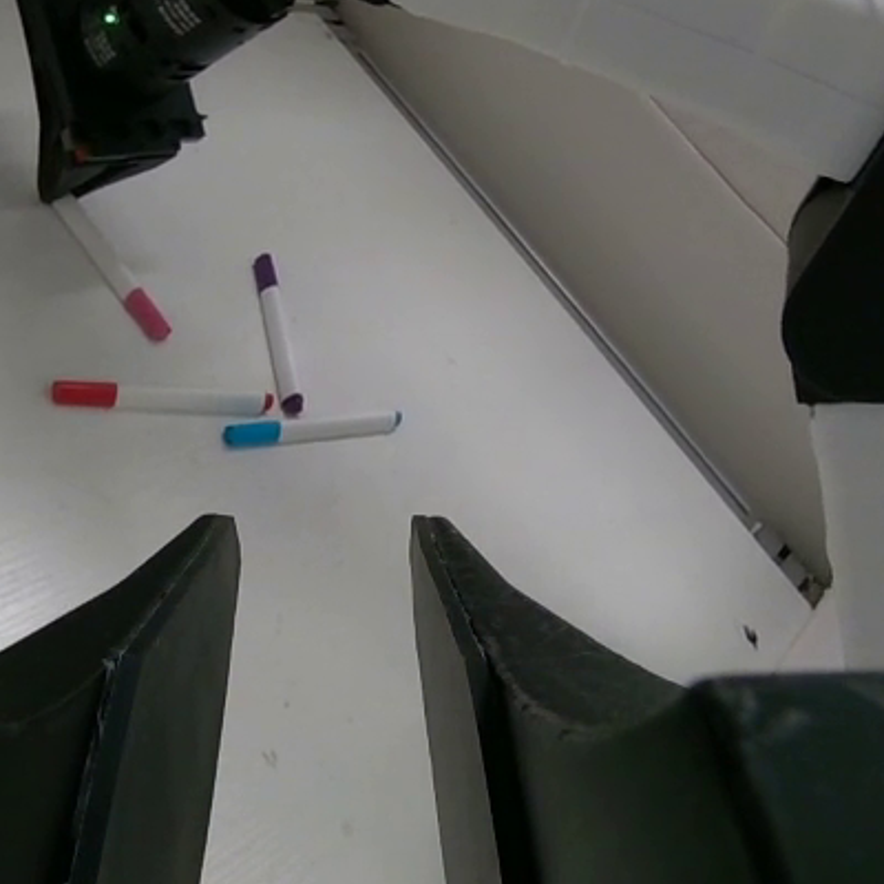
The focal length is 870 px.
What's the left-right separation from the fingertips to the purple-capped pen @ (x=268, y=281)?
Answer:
Approximately 4.9 centimeters to the left.
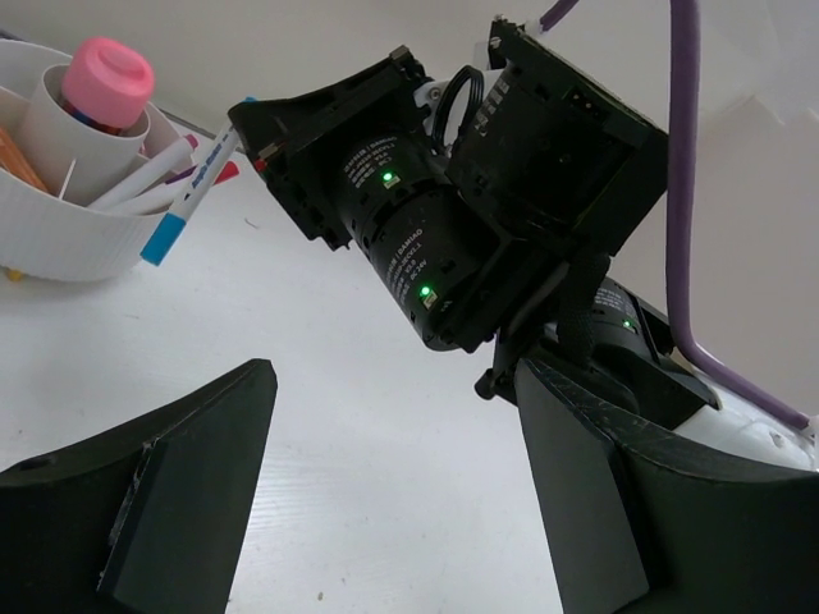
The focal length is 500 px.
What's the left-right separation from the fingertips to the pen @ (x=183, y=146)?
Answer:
Approximately 15.7 centimeters to the left.
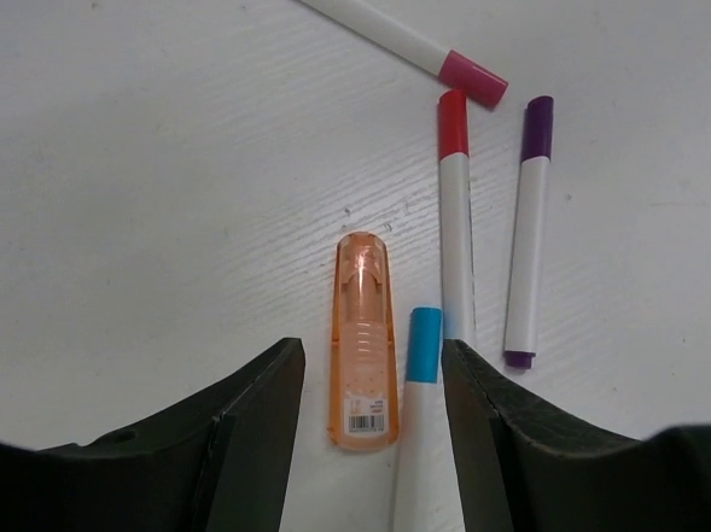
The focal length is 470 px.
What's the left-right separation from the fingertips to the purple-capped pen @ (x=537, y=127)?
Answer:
Approximately 7.3 centimeters to the right.
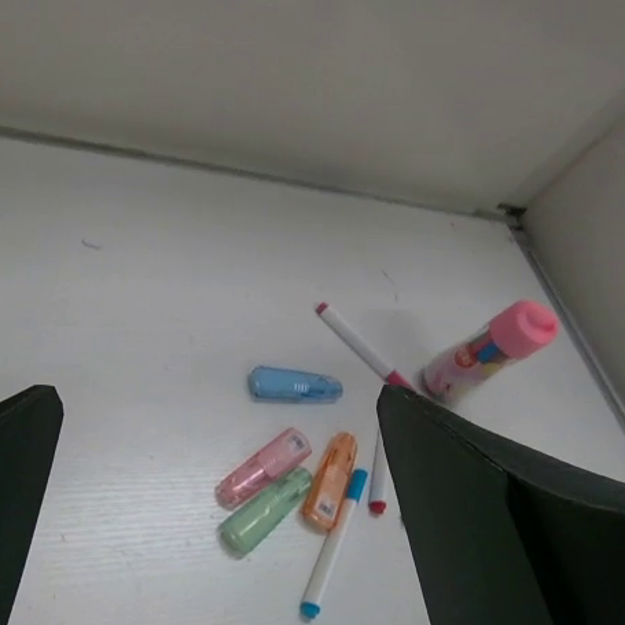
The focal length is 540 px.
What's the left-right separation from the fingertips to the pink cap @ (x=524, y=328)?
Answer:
Approximately 23.6 centimeters to the right.
